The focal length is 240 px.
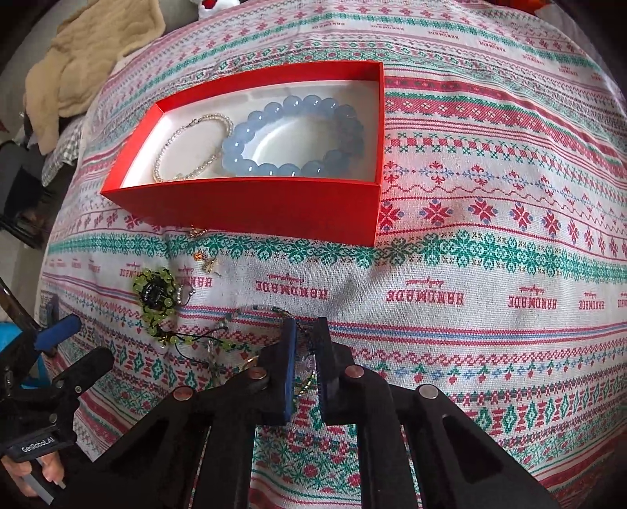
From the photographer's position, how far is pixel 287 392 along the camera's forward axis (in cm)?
7.1

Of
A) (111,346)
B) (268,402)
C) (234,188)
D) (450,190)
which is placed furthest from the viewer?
(111,346)

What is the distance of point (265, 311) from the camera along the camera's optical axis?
0.132m

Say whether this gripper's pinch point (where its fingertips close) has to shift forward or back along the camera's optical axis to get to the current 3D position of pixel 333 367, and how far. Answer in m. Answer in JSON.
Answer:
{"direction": "back", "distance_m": 0.047}

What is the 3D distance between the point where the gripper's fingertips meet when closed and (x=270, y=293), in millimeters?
30

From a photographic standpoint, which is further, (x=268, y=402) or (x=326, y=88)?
(x=326, y=88)

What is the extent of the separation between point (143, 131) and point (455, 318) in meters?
0.249

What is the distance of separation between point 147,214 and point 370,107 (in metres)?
0.164

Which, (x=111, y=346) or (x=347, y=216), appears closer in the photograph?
(x=347, y=216)

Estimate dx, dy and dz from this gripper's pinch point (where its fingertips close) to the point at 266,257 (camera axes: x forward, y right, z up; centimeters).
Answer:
(0.2, -2.3, 4.0)

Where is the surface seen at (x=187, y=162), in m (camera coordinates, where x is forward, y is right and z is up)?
(0.132, -0.077, 0.066)

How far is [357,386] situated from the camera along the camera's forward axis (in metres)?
0.070

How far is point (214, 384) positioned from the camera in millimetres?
122

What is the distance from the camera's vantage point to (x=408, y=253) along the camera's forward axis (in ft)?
0.365

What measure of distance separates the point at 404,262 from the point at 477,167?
91 mm

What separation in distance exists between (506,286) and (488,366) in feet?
0.142

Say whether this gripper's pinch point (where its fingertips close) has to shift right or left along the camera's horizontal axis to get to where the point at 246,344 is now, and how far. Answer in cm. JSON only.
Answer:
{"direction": "left", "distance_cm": 3.5}

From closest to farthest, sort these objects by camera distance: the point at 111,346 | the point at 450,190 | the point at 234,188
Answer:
the point at 234,188, the point at 450,190, the point at 111,346

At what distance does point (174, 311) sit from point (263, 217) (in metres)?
0.090

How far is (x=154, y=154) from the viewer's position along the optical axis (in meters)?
0.145

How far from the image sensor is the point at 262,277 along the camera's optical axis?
0.132 meters

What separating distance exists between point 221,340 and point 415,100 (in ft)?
0.721

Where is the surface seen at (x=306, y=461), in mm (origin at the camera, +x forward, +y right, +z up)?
(90, 0, -98)

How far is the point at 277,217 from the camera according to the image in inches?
4.47

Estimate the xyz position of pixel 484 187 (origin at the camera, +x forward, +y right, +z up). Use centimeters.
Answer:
(11.3, 10.9, 4.7)

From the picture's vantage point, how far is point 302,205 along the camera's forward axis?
98 millimetres
